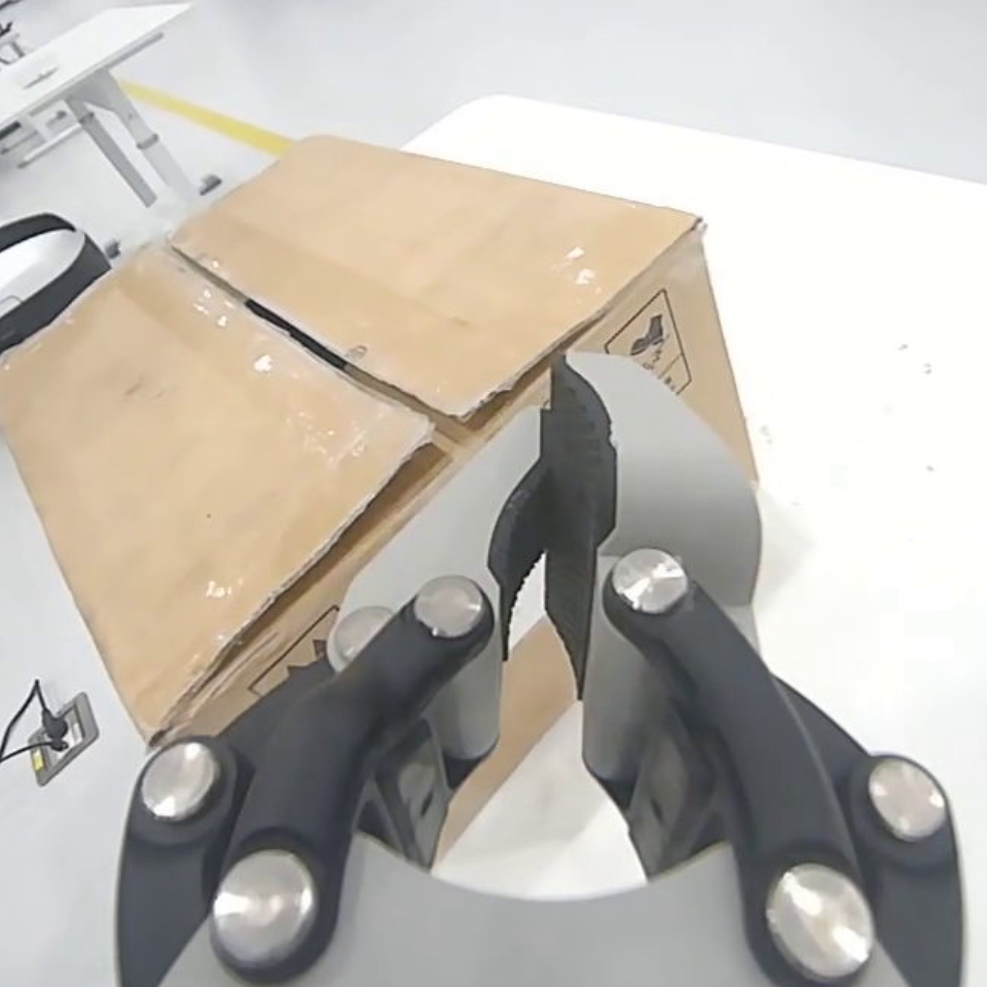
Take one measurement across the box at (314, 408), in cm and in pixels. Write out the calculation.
True span ≈ 26.2 cm
Opposite edges: (50, 538), (698, 221)
Span in pixels = √((698 - 50)² + (538 - 221)²) = 721 px
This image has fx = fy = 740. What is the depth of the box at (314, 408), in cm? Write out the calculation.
Distance from the camera = focal length × true span / span in pixels = 740 × 26.2 / 721 = 26.9 cm
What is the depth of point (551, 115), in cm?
73.3
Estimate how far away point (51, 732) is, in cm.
121.8
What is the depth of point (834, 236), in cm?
47.6
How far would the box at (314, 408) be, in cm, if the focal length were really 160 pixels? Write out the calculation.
Distance from the camera = focal length × true span / span in pixels = 160 × 26.2 / 721 = 5.8 cm
